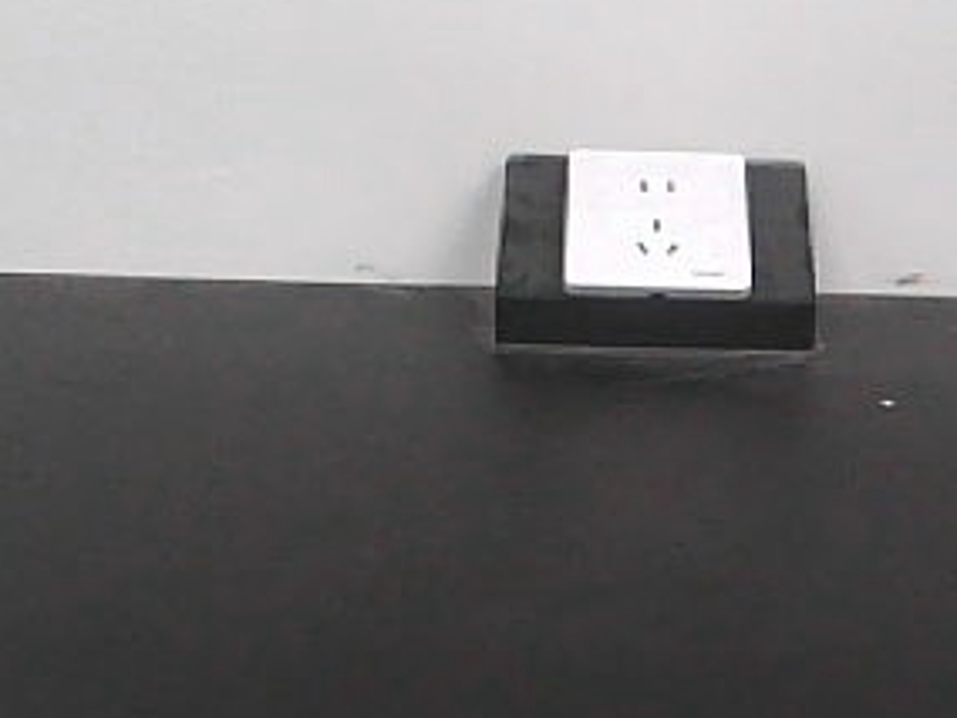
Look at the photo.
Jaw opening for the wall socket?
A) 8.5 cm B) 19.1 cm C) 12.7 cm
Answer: A) 8.5 cm
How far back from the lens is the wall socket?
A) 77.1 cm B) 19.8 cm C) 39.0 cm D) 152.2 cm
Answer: A) 77.1 cm
